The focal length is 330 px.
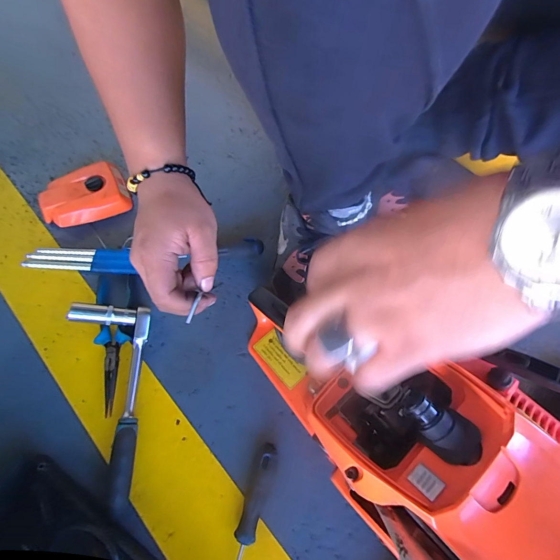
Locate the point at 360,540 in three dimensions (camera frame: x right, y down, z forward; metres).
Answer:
(0.089, 0.290, 0.373)

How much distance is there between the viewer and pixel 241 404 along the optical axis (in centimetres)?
43.1

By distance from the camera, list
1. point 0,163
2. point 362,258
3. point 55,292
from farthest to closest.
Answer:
point 0,163 > point 55,292 > point 362,258

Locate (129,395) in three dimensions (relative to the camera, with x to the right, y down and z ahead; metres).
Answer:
(-0.188, 0.145, 0.418)

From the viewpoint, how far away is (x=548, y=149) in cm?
30.9

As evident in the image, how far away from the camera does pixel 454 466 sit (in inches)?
8.73

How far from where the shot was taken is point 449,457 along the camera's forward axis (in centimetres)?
22.8

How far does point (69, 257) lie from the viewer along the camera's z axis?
1.717 ft

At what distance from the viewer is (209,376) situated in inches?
17.54

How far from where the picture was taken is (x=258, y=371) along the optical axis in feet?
1.456

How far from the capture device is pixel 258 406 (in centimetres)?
43.0

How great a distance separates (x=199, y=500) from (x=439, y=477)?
0.959 feet

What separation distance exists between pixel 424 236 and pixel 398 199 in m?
0.295

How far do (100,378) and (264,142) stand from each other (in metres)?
0.458

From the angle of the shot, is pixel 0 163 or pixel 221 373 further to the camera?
pixel 0 163

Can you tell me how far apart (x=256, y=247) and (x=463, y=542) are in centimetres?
37.7

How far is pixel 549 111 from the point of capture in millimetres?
293

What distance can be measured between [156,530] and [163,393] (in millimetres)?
147

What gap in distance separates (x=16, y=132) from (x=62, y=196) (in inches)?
9.07

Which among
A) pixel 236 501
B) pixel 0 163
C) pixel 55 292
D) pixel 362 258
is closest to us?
pixel 362 258

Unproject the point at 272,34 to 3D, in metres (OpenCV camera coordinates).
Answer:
(-0.003, -0.113, 0.153)

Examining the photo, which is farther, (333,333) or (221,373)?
(221,373)
